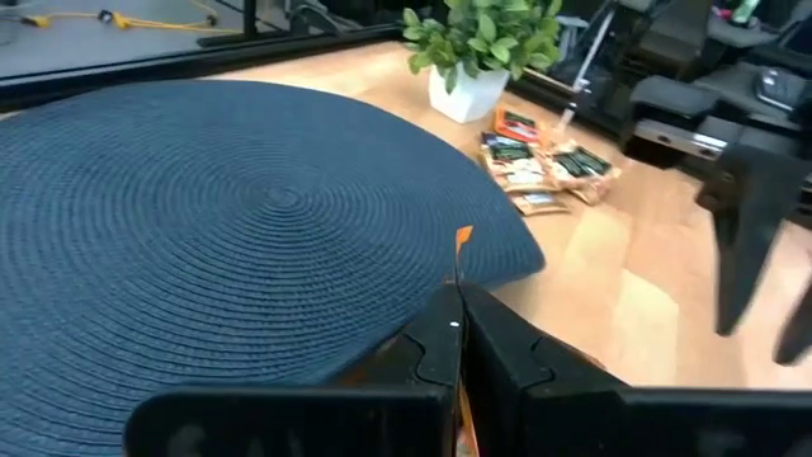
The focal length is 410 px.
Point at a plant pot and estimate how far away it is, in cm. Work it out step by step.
Location: (466, 105)
Endpoints: (429, 90), (499, 98)
Apparent span = sqrt((499 - 429)**2 + (98 - 90)**2) = 70 px
True span ~ 8.1 cm
Depth = focal length * true span / apparent span = 410 * 8.1 / 70 = 47.4 cm
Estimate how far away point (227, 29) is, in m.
2.647
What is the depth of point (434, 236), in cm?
30.4
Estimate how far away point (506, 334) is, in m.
0.076
